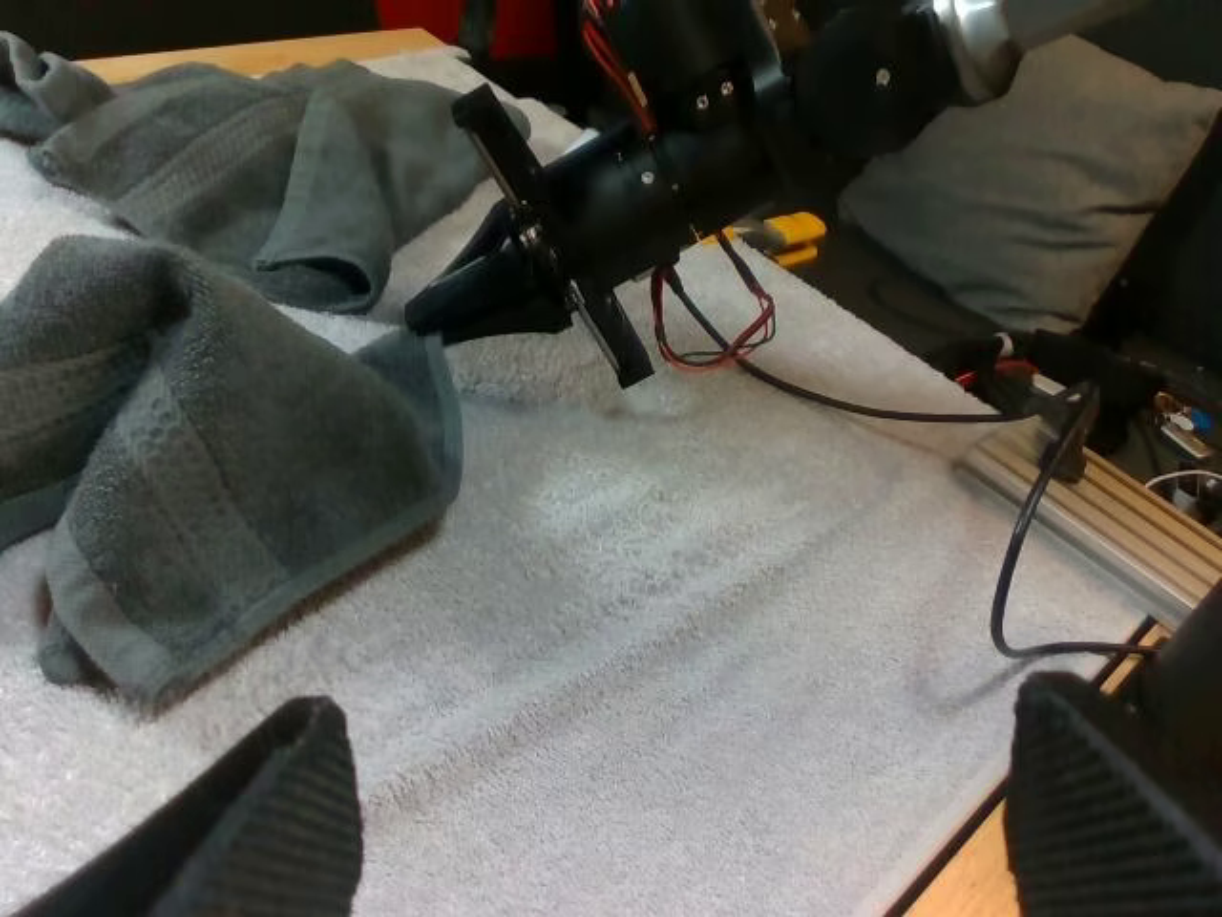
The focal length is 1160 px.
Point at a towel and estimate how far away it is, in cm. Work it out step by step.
Position in the image: (239, 463)
Edge pixels: (230, 279), (230, 656)
Size in the image = 656 − 279 = 377 px
Actual size ≈ 14.1 cm
Distance = focal length × actual size / size in the image = 1160 × 14.1 / 377 = 43.4 cm
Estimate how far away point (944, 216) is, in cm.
127.0
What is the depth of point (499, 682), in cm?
46.1
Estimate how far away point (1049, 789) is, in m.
0.09
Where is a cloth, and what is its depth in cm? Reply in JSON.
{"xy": [294, 176], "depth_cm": 64.6}
